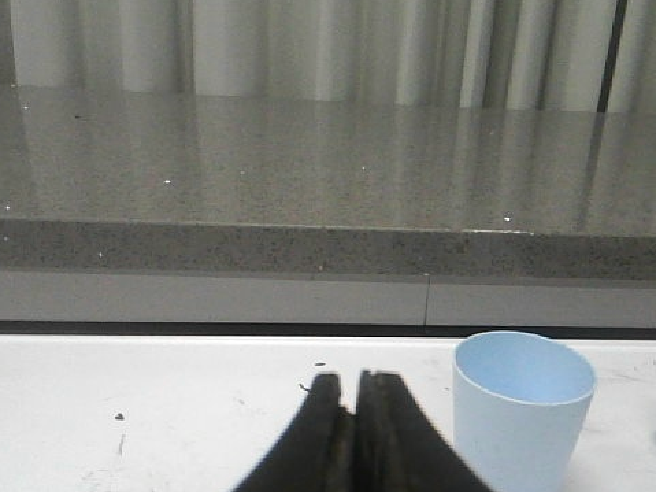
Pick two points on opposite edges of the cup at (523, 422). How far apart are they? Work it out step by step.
Real size ≈ 6.7 cm
Edges: (452, 397), (576, 441)
Size in the image = √((576 - 452)² + (441 - 397)²) = 132 px
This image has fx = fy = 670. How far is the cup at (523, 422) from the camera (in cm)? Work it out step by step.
Distance from the camera = focal length · real size / size in the image = 670 · 6.7 / 132 = 34.0 cm
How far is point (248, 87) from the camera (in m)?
1.09
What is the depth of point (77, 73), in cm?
105.8
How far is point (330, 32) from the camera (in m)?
1.07
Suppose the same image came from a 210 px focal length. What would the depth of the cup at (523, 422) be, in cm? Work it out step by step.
Distance from the camera = focal length · real size / size in the image = 210 · 6.7 / 132 = 10.7 cm
